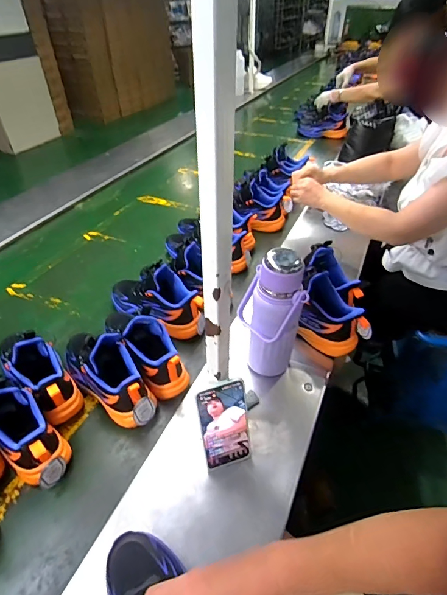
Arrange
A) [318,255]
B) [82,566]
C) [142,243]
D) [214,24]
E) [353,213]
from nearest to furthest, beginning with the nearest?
[214,24], [82,566], [318,255], [353,213], [142,243]

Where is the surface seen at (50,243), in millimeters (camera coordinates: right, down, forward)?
(-540, -169, 1115)

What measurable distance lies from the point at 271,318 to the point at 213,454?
239 mm

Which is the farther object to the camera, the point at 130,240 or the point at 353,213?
the point at 130,240

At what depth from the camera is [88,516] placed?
1.805ft

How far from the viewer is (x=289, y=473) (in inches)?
22.66

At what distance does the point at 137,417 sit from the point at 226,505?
206 mm

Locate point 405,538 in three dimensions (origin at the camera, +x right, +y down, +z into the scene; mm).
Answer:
(166, 220, 325)

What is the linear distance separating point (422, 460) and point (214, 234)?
4.375ft

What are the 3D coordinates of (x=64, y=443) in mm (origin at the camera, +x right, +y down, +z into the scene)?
(-271, 249, 605)

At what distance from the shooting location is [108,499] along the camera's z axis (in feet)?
1.879

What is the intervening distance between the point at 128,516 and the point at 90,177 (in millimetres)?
1389

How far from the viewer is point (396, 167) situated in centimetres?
110.6

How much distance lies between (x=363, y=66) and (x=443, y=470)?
2042 mm

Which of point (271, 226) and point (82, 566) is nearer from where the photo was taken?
point (82, 566)

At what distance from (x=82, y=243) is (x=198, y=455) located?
0.802m

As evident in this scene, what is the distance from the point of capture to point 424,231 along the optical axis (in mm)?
905

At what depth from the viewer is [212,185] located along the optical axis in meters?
0.330

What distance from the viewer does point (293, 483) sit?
0.564 metres

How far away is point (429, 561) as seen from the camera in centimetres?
30.7

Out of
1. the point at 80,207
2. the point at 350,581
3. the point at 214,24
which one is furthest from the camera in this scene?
the point at 80,207

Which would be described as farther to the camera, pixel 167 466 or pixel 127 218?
pixel 127 218

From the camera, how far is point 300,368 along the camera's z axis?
0.723 meters
